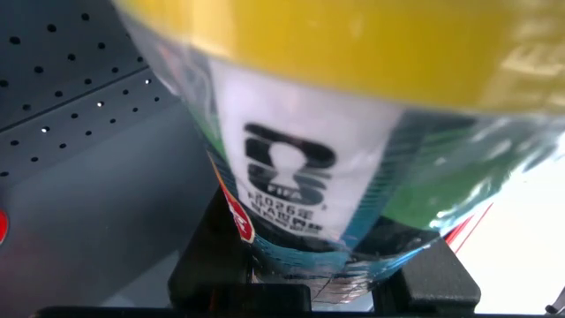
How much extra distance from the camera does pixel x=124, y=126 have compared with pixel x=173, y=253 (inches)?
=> 2.7 inches
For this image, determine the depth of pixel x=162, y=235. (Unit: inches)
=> 9.5 inches
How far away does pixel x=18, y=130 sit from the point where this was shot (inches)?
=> 9.3 inches
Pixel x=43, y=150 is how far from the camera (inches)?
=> 10.2 inches
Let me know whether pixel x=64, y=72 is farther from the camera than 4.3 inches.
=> yep
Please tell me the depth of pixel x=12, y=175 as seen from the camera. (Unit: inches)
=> 9.9 inches
